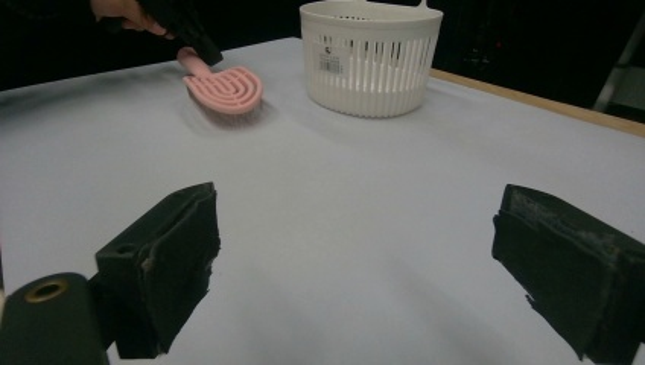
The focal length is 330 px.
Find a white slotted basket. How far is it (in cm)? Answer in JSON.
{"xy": [370, 58], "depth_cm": 32.5}
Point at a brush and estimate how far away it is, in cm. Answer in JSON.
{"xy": [225, 87], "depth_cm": 36.0}
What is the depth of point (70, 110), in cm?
39.3
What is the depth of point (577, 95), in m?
1.443
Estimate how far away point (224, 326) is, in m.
0.172
